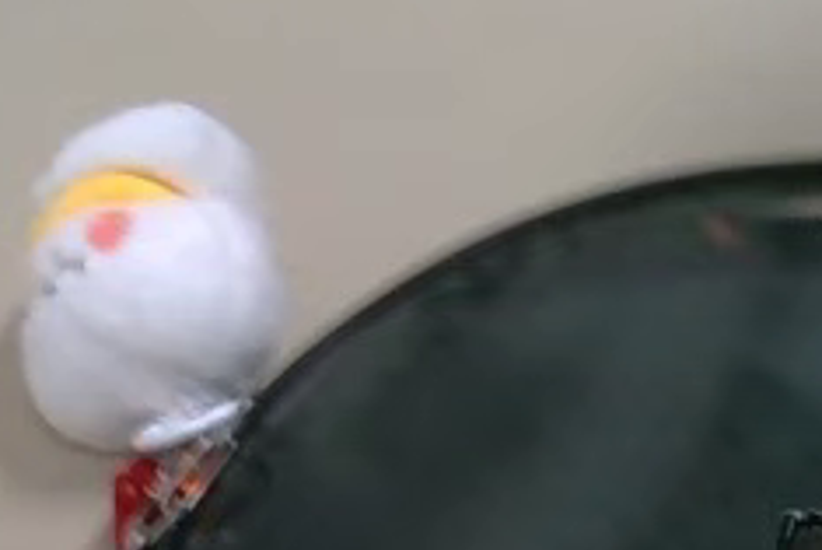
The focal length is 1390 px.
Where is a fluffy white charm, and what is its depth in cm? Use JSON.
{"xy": [152, 317], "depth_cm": 23.0}
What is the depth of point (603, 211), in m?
0.252
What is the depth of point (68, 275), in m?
0.233
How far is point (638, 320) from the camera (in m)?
0.236
